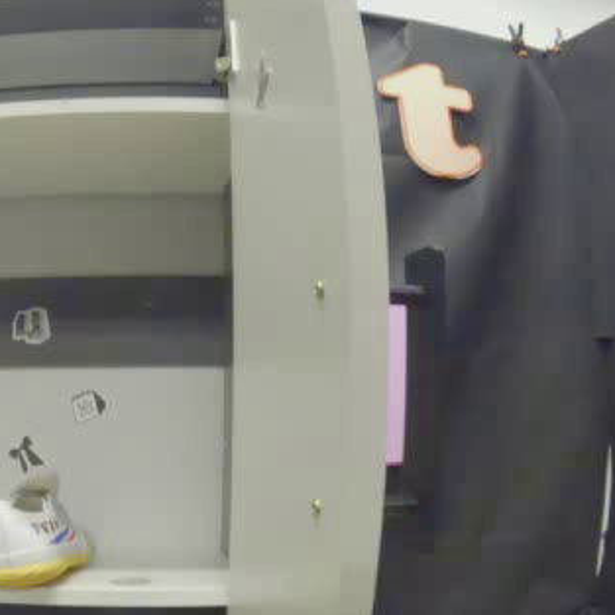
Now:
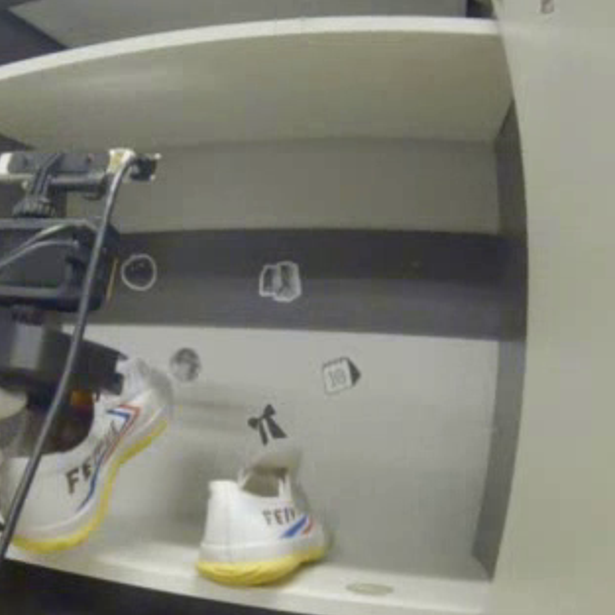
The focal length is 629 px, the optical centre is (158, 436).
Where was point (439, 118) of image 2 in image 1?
[178, 178]
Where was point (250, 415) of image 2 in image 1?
[10, 446]
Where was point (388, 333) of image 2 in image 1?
[126, 367]
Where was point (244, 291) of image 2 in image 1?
out of view
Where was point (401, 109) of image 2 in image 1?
[142, 170]
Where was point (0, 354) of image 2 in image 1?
moved
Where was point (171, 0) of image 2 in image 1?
out of view
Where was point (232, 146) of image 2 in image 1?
out of view
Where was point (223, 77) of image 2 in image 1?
out of view
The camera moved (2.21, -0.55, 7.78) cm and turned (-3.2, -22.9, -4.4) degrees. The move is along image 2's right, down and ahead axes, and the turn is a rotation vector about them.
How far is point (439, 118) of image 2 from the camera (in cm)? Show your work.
Match in image 1: (178, 178)
Lens distortion: too large to triangulate
Depth: about 48.2 cm
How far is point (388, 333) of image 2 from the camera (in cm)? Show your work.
Match in image 1: (126, 367)
Lens distortion: too large to triangulate
Depth: about 60.5 cm
